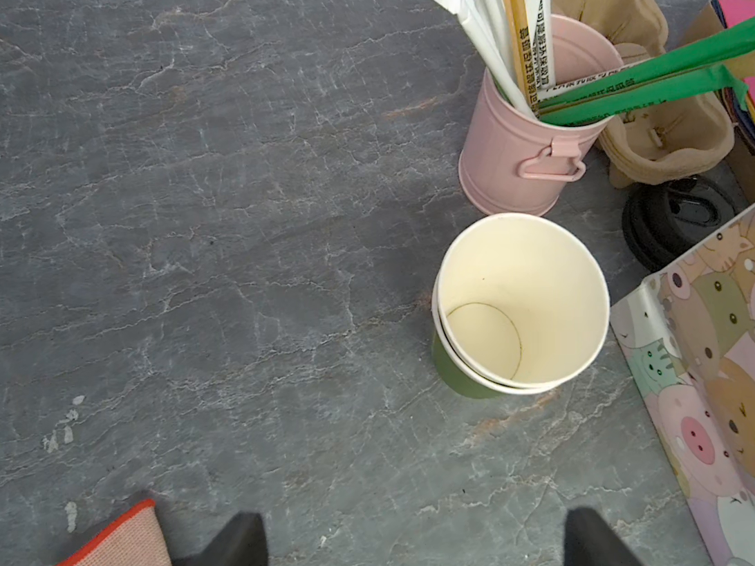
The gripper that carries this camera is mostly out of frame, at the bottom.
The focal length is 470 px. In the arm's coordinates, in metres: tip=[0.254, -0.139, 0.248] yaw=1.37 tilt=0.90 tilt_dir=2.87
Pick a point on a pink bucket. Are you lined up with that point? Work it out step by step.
Pink bucket: at (523, 153)
Going straight down, the gripper lands at: (369, 513)
Error right in the picture ≈ 0.096 m
Error up in the picture ≈ 0.210 m
Picture right, in the arm's axes = (cos(yaw), sin(yaw)) = (cos(1.37), sin(1.37)) = (0.199, 0.980)
Picture up, in the arm's axes = (-sin(yaw), cos(yaw)) = (-0.980, 0.199)
Move = error right × picture right + error up × picture up = 0.096 × (0.199, 0.980) + 0.210 × (-0.980, 0.199) = (-0.187, 0.136) m
Goal = tip + move = (0.254, -0.139) + (-0.187, 0.136) = (0.067, -0.003) m
Length of the move = √((-0.187)² + 0.136²) = 0.231 m
Lined up (within 0.02 m)? 0.231 ≥ 0.02, so no
